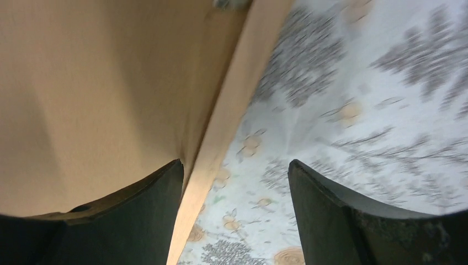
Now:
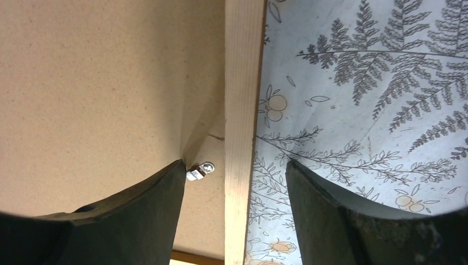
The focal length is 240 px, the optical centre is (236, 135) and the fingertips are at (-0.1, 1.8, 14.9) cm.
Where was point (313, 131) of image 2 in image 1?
[383, 131]
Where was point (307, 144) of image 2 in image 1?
[378, 143]
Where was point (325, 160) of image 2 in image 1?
[395, 155]
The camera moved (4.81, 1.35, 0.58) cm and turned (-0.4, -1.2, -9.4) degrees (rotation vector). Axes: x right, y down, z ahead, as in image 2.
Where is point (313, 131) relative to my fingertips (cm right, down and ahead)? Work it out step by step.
Match in image 1: (383, 131)
Lens distortion: small
Corrected for the turn = (383, 131) rotated by (0.4, 1.2, 9.4) degrees = (389, 154)
Disparity in x = 389 − 313 = 76 px
Pixels from centre = 389 − 236 = 153 px
Depth = (focal length × move right − pixels from centre × move ahead) / disparity = (240 × 4.81 − 153 × 0.58) / 76 = (1154.4 − 88.74) / 76 = 1065.66 / 76 = 14.0 cm
Right of the camera = (x − centre x) × depth / focal length = (313 − 236) × 14.0 / 240 = 4.5 cm
Down from the camera = (y − centre y) × depth / focal length = (131 − 135) × 14.0 / 240 = -0.2 cm
Offset = (right, down, depth) − fingertips = (4.5, -0.2, 14.0) − (-0.1, 1.8, 14.9) = (4.6, -2.0, -0.9) cm
Would closing now pinch that exact spot? no
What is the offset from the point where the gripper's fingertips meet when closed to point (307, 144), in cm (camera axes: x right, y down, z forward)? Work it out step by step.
Match in image 1: (378, 143)
Lens distortion: small
Corrected for the turn = (378, 143) rotated by (0.4, 1.2, 9.4) degrees = (382, 165)
Disparity in x = 382 − 307 = 75 px
Pixels from centre = 382 − 236 = 146 px
Depth = (focal length × move right − pixels from centre × move ahead) / disparity = (240 × 4.81 − 146 × 0.58) / 75 = (1154.4 − 84.68) / 75 = 1069.72 / 75 = 14.3 cm
Right of the camera = (x − centre x) × depth / focal length = (307 − 236) × 14.3 / 240 = 4.2 cm
Down from the camera = (y − centre y) × depth / focal length = (144 − 135) × 14.3 / 240 = 0.5 cm
Offset = (right, down, depth) − fingertips = (4.2, 0.5, 14.3) − (-0.1, 1.8, 14.9) = (4.3, -1.3, -0.6) cm
Would closing now pinch that exact spot? maybe
